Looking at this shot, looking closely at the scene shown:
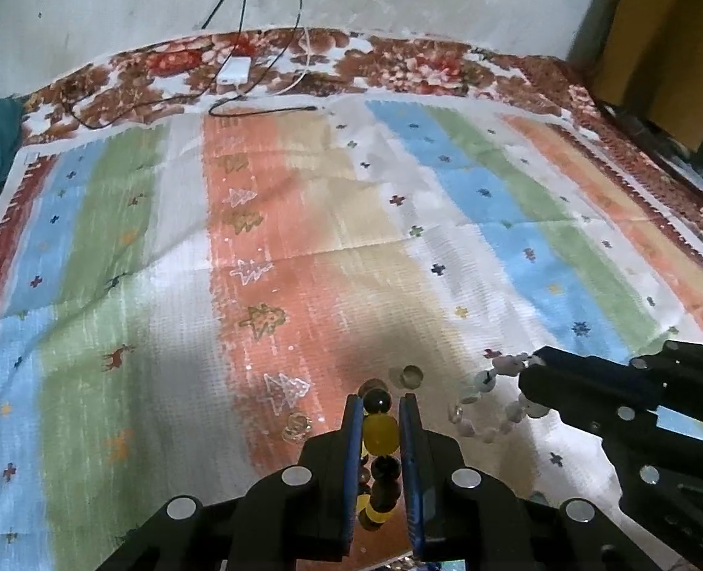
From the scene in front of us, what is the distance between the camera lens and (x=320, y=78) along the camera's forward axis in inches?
28.72

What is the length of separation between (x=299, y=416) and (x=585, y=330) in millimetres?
325

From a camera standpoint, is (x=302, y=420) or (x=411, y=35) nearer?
(x=302, y=420)

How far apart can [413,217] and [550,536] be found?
16.20 inches

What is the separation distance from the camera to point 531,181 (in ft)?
1.860

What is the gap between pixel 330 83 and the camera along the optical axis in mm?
726

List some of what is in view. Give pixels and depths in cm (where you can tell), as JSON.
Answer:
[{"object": "small ring", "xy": [411, 377]}, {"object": "striped cloth", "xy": [313, 233], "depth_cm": 40.7}, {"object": "clear trinket", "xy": [296, 425]}]

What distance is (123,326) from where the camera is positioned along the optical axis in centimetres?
30.0

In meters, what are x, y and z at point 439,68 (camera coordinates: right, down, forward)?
(0.220, -0.584, 0.849)

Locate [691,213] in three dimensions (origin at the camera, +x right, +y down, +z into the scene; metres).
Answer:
(0.867, -0.216, 0.648)

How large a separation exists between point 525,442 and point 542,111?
971 mm

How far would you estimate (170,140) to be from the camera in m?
0.518

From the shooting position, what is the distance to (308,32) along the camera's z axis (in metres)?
0.795

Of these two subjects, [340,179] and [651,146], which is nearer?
[340,179]

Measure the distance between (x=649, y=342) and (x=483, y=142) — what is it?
1.536 feet

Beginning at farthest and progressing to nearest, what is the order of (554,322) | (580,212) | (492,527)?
(580,212) → (554,322) → (492,527)

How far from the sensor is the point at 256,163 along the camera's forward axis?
1.613ft

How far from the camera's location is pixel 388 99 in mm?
711
